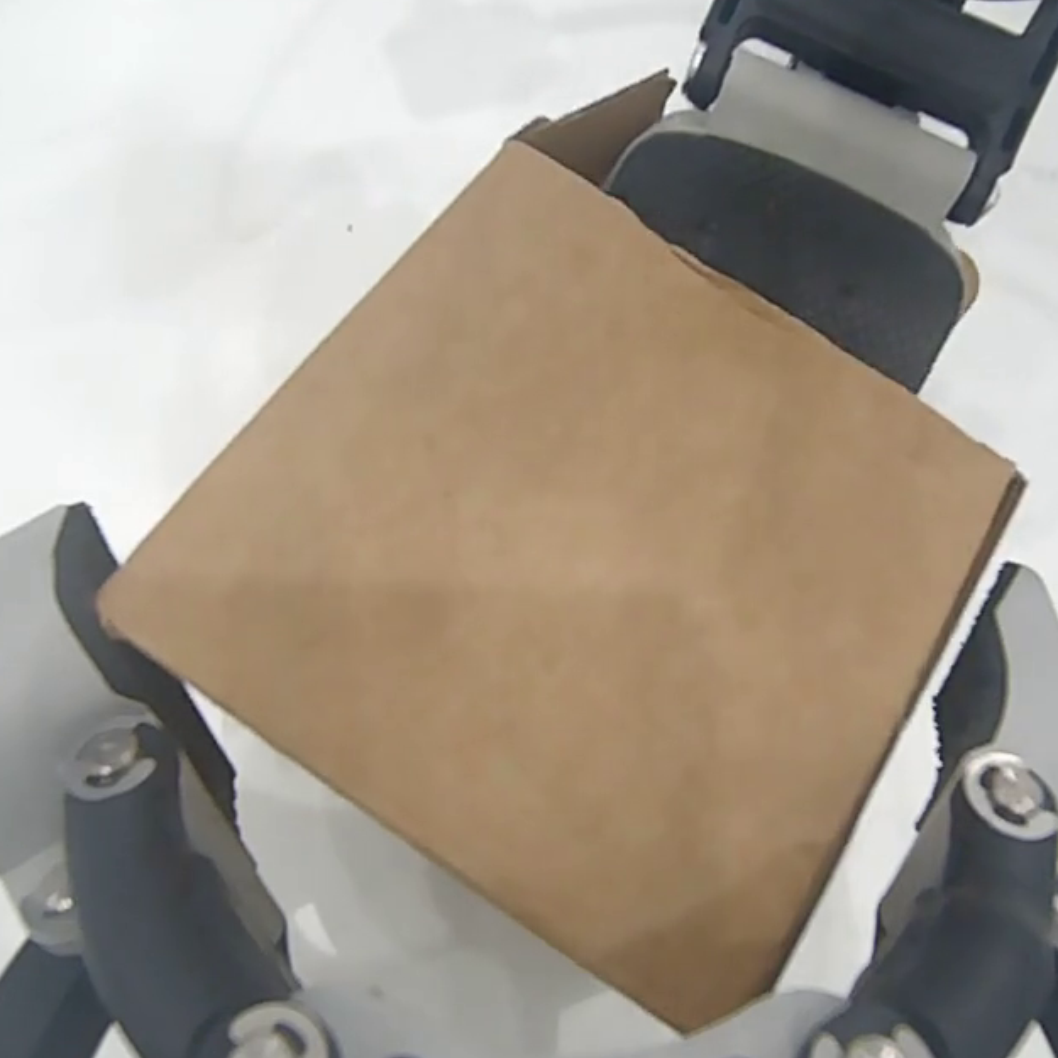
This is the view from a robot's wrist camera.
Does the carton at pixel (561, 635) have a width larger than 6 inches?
No
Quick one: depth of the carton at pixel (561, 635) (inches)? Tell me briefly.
Somewhere near 3.5 inches.
